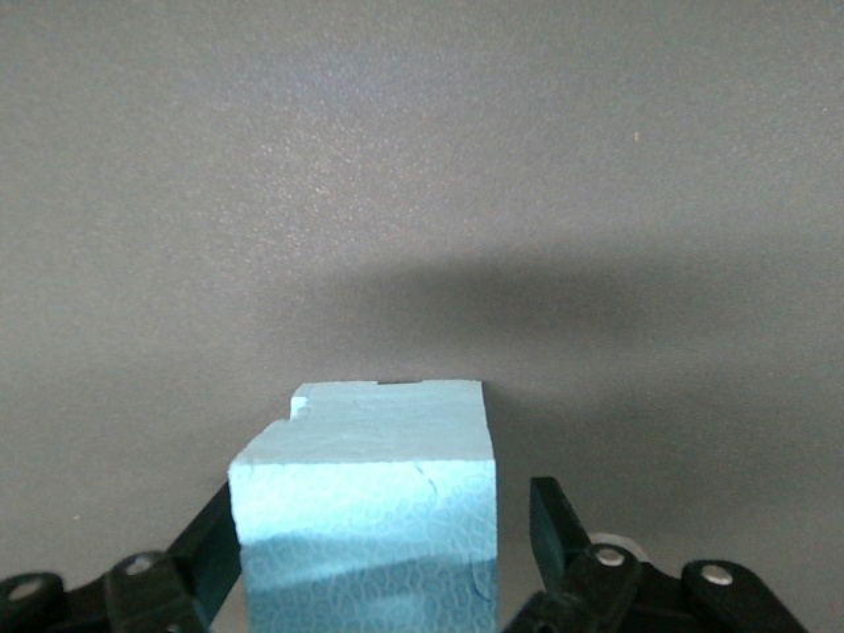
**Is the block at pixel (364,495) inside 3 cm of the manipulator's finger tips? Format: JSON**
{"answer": false}

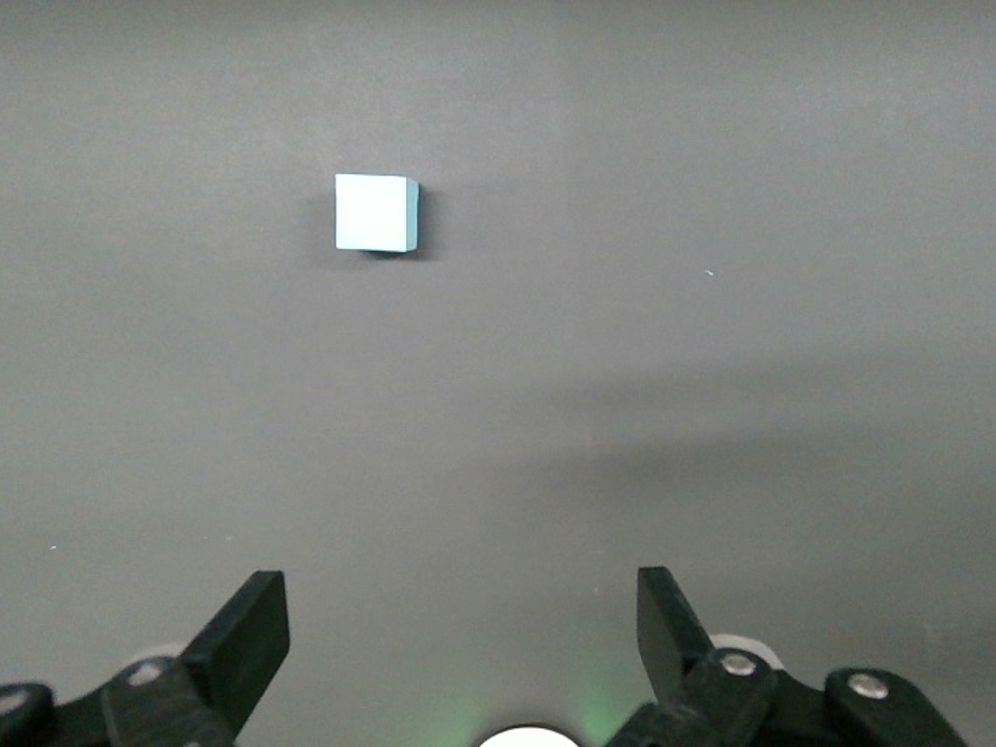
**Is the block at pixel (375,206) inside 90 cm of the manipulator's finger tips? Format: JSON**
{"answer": true}

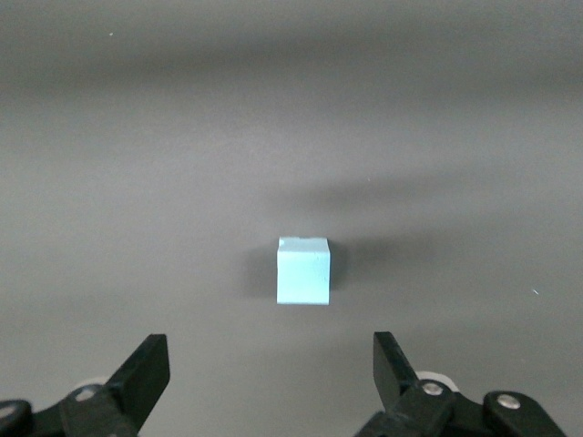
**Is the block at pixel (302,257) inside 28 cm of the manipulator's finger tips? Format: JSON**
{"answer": true}

